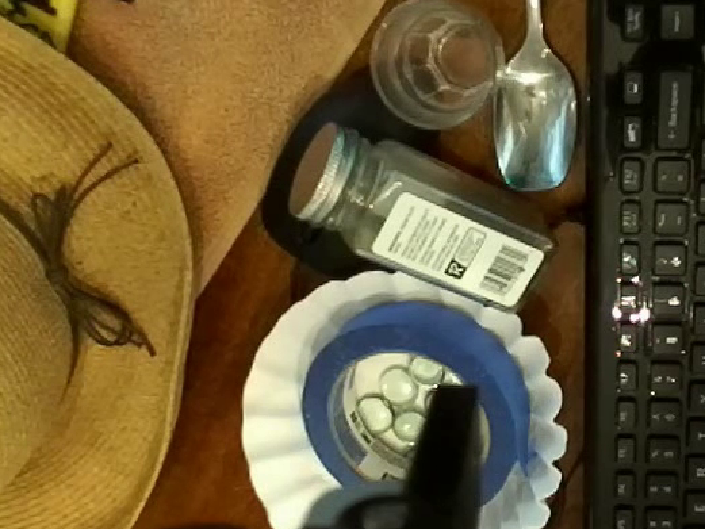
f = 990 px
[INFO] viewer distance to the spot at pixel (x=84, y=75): 47.9 cm
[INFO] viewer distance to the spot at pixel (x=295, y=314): 48.4 cm
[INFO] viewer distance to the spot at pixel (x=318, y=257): 47.8 cm
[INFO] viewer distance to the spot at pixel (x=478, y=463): 15.3 cm
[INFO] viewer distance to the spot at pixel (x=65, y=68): 48.0 cm
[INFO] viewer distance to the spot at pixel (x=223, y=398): 53.8 cm
